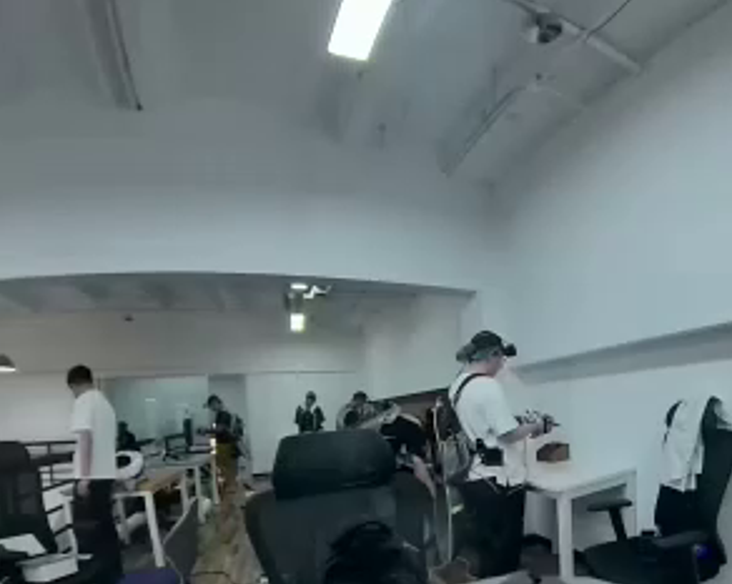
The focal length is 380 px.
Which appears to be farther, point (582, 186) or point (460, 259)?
point (460, 259)

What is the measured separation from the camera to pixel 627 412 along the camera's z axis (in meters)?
1.69

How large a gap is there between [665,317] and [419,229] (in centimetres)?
200.9

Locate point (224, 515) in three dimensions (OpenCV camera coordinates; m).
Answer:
(-2.133, 2.851, 4.837)

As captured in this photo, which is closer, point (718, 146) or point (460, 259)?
point (718, 146)

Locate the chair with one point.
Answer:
(319, 487)

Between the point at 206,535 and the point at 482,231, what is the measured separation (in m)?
4.34

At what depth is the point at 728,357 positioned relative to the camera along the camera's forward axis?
114.9 centimetres

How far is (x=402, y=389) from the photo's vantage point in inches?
214.65

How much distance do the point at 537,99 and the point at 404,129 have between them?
1.10 metres

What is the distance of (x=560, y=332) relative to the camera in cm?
222.8

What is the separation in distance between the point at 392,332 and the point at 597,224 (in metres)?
4.05

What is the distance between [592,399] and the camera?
198.1 centimetres

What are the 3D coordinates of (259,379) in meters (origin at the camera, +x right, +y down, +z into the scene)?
(-1.647, 1.262, 5.948)

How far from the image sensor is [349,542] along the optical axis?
78.0 centimetres

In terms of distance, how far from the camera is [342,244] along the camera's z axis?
9.709 ft

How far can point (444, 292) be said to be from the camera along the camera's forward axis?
3.12 m

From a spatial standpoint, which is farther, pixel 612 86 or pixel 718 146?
pixel 612 86
